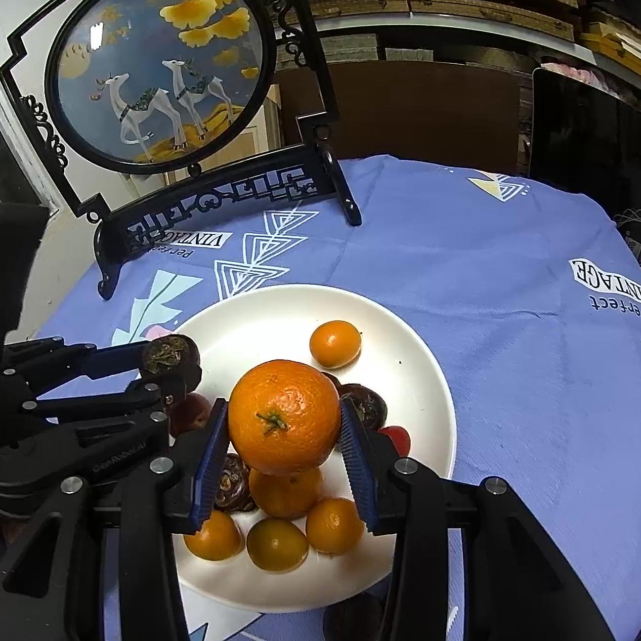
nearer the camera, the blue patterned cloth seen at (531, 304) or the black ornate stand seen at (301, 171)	the blue patterned cloth
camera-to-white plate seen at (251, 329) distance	11.0 inches
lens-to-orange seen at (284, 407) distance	3.9 inches
